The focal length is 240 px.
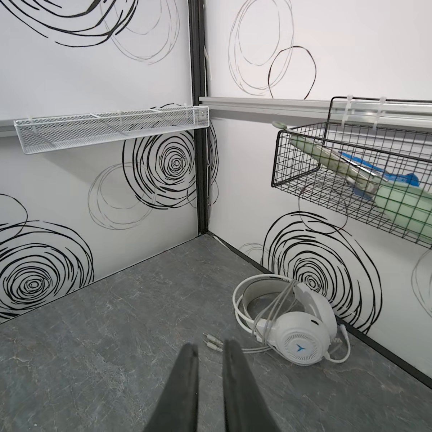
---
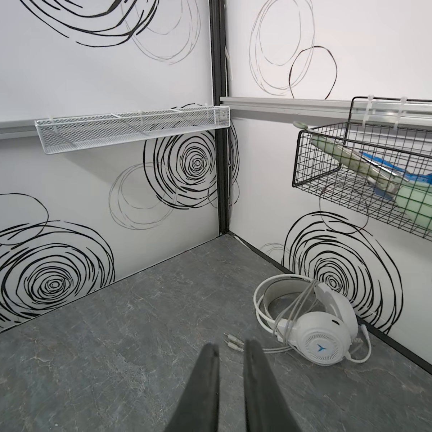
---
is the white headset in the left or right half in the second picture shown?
right

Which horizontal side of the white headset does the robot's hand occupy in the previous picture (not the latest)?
left

